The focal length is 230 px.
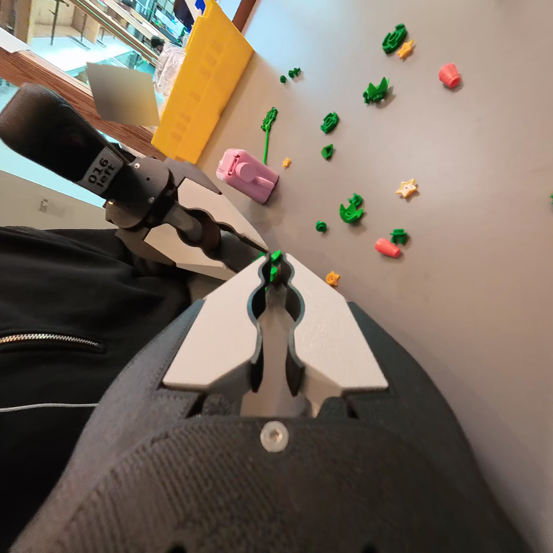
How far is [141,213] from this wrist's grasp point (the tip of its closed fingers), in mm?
138

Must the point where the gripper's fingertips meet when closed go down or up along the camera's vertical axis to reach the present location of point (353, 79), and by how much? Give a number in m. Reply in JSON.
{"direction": "up", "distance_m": 0.148}

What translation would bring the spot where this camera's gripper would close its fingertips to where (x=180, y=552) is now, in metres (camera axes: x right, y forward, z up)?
(-0.016, -0.113, -0.061)

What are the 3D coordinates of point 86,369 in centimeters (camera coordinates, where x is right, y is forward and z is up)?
(-19.4, 23.7, -9.6)

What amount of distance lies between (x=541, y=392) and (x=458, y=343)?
0.080ft

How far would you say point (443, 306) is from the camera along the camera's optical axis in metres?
0.100

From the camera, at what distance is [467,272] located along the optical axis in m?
0.097

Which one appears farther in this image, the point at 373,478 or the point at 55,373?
the point at 55,373

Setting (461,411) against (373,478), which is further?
(461,411)

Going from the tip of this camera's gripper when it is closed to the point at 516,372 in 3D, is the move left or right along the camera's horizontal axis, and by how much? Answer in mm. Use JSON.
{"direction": "right", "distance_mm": 81}

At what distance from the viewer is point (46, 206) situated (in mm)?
3233

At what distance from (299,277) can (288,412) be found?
94 mm

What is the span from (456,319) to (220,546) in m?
0.104

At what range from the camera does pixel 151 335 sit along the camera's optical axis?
29.5 centimetres

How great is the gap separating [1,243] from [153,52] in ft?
20.521

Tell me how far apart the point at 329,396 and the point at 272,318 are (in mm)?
119

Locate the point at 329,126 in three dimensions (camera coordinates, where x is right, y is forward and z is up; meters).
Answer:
(0.044, 0.191, 0.124)

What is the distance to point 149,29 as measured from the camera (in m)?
4.418

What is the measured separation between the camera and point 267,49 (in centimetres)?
39.9

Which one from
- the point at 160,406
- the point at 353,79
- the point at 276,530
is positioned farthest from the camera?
the point at 353,79

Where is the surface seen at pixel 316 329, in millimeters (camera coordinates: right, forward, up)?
(14, 81, -18)

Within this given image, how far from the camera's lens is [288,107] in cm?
27.1

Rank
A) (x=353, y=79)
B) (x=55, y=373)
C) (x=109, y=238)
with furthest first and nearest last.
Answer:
(x=109, y=238)
(x=55, y=373)
(x=353, y=79)

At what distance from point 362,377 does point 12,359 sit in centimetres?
30.4

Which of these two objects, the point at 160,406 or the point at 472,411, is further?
the point at 472,411

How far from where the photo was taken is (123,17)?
14.142ft

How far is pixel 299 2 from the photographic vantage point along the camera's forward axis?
1.124 feet
